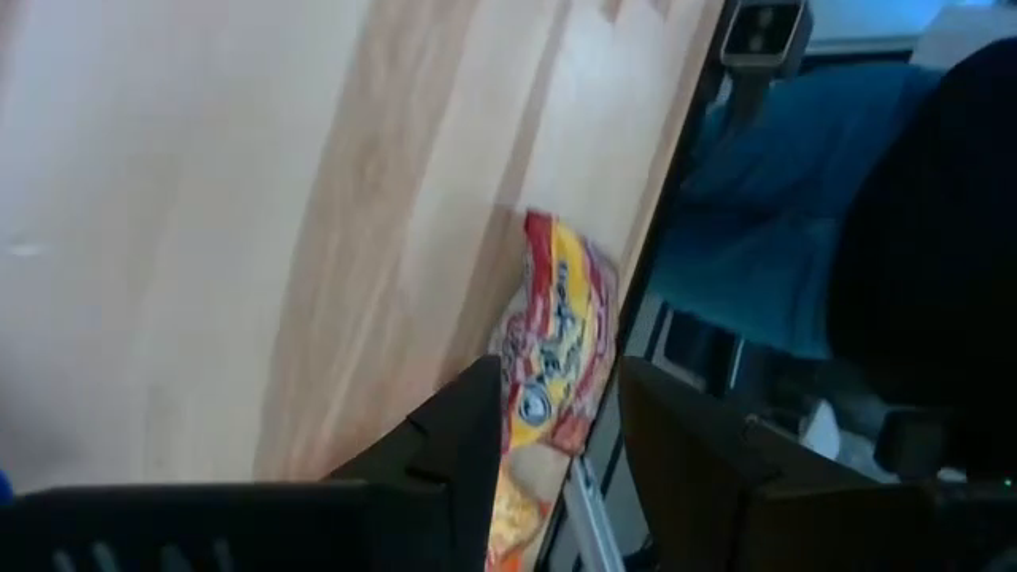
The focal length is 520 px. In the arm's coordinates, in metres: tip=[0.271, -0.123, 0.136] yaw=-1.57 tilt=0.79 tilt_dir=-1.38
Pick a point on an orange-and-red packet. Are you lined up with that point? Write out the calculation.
Orange-and-red packet: at (547, 382)
Going straight down, the gripper lands at: (302, 289)
Offset right in the picture ≈ 0.096 m
Offset up in the picture ≈ -0.054 m
Picture right, in the arm's axes = (cos(yaw), sin(yaw)) = (cos(-1.57), sin(-1.57)) = (0.001, -1.000)
Picture up, in the arm's axes = (-sin(yaw), cos(yaw)) = (1.000, 0.001)
Move = offset right * picture right + offset up * picture up = 0.096 * (0.001, -1.000) + (-0.054) * (1.000, 0.001) = (-0.054, -0.096) m
New position = tip + move = (0.271, -0.123) + (-0.054, -0.096) = (0.217, -0.219) m
Distance to move = sqrt((-0.054)^2 + (-0.096)^2) = 0.110 m
Lined up (within 0.02 m)? 0.110 >= 0.02, so no
